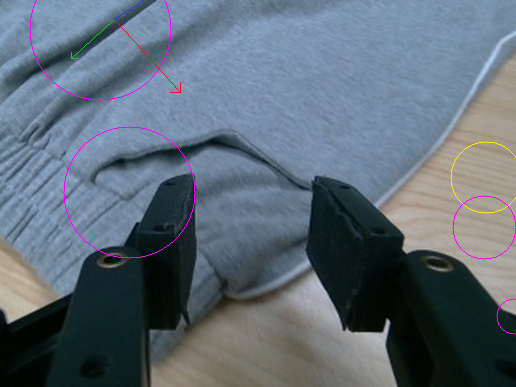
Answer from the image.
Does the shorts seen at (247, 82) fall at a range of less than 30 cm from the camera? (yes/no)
yes
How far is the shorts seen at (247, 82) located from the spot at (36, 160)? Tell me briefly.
Around 11.4 cm.
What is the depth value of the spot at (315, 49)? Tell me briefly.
About 21.4 cm from the camera.
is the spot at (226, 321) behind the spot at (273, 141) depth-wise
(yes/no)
no
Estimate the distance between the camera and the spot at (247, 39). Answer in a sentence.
I'd say 21.4 cm.
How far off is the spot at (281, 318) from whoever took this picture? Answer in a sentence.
I'd say 13.0 cm.
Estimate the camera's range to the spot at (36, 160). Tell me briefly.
Somewhere near 15.2 cm.
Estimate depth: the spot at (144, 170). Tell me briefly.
About 14.8 cm.
